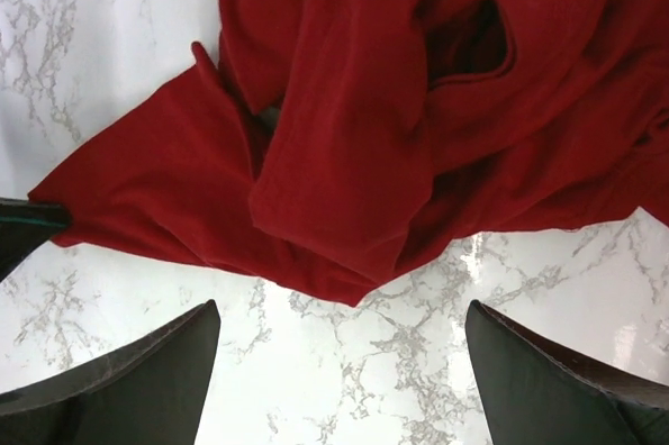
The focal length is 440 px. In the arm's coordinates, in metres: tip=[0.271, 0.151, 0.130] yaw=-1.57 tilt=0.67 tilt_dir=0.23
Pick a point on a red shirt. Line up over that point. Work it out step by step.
Red shirt: at (416, 129)
Where the gripper would land: (365, 269)
Offset right in the image ≈ 0.023 m
Offset up in the image ≈ 0.062 m
Image right, in the arm's axes = (cos(yaw), sin(yaw)) = (cos(-1.57), sin(-1.57)) = (0.001, -1.000)
Image up, in the arm's axes = (-sin(yaw), cos(yaw)) = (1.000, 0.001)
Move = offset right · image right + offset up · image up = 0.023 · (0.001, -1.000) + 0.062 · (1.000, 0.001) = (0.062, -0.023) m
Target = tip + move = (0.271, 0.151) + (0.062, -0.023) = (0.333, 0.128) m
Length of the move = √(0.062² + (-0.023)²) = 0.066 m
Lined up already (within 0.02 m)? 0.066 ≥ 0.02, so no
